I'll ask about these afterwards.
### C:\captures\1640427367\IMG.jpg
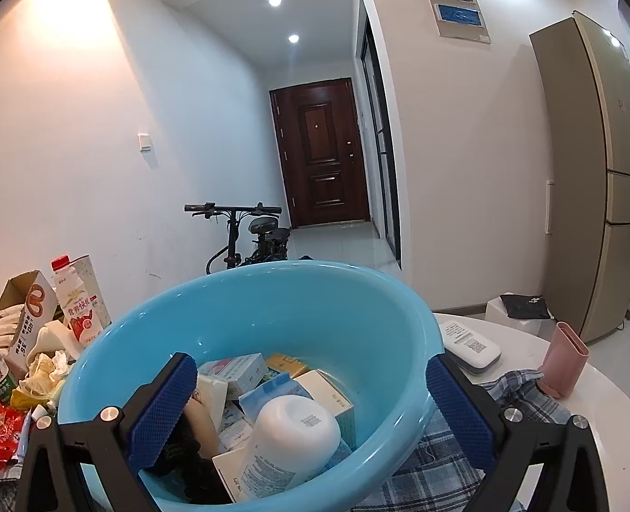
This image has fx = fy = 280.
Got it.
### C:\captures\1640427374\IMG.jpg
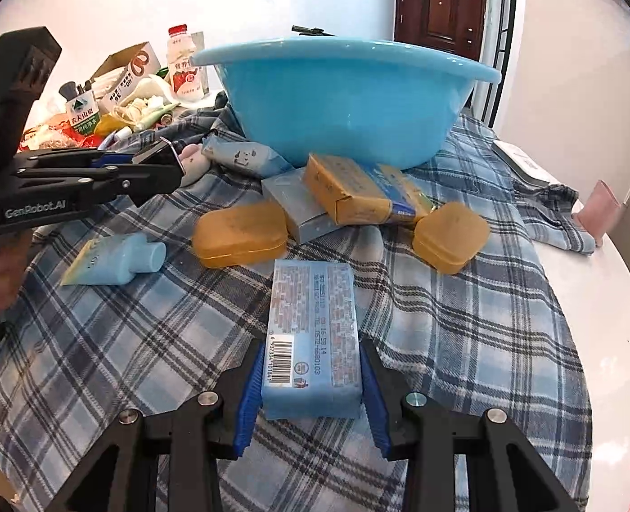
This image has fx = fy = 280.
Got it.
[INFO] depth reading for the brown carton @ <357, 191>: 16 cm
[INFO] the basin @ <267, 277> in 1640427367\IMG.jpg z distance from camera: 32 cm
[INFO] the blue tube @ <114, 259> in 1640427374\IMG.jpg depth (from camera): 15 cm
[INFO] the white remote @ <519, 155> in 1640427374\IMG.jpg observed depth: 29 cm
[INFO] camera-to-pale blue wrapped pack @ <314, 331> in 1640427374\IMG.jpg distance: 12 cm
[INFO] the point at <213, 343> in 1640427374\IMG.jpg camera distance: 14 cm
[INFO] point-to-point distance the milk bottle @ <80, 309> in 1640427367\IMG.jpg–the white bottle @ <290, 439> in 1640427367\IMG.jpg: 49 cm
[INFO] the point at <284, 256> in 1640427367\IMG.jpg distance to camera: 203 cm
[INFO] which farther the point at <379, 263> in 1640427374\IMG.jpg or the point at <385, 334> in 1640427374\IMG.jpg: the point at <379, 263> in 1640427374\IMG.jpg
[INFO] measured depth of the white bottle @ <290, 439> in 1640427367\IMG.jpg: 10 cm
